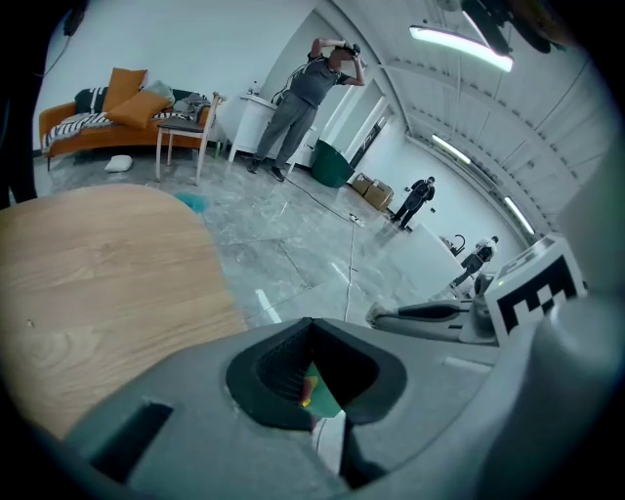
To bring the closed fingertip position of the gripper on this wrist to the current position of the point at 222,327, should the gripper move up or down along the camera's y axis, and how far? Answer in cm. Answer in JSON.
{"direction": "down", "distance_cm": 3.1}

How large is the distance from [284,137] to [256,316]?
6.654ft

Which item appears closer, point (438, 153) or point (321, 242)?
point (321, 242)

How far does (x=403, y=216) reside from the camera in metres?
3.594

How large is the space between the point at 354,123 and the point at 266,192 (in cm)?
301.5

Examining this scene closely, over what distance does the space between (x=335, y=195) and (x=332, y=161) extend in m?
0.615

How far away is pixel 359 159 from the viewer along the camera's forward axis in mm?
3892

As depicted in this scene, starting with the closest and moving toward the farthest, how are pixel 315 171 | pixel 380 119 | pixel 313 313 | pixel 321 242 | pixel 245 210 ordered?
pixel 313 313 → pixel 245 210 → pixel 321 242 → pixel 315 171 → pixel 380 119

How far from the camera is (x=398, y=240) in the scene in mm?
2628

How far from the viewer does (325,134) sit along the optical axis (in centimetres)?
255.3

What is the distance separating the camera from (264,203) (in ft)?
3.922

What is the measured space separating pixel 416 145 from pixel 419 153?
33.1 cm

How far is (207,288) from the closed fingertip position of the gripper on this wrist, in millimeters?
134

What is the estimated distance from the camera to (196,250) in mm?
169

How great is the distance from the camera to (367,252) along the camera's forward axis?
151.1cm

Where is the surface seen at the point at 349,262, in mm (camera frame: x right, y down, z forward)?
(301, 133, 1198)

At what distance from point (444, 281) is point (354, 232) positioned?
122.4cm

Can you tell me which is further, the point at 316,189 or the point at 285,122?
the point at 316,189

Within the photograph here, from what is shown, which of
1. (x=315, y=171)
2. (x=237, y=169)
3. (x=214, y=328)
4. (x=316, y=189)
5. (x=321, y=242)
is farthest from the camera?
(x=315, y=171)

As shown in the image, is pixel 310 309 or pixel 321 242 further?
pixel 321 242

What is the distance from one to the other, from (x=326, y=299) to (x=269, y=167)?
1931 millimetres

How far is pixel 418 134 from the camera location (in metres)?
3.561

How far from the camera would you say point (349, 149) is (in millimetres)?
3313

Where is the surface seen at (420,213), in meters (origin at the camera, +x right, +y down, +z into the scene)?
(3.496, -1.068, 4.127)

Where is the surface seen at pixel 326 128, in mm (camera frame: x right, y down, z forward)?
(280, -2367, 2499)

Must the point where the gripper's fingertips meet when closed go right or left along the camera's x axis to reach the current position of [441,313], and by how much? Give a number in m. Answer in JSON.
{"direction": "right", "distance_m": 0.126}

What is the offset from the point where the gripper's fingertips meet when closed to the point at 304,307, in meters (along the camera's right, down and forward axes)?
(-0.050, 0.251, 0.596)
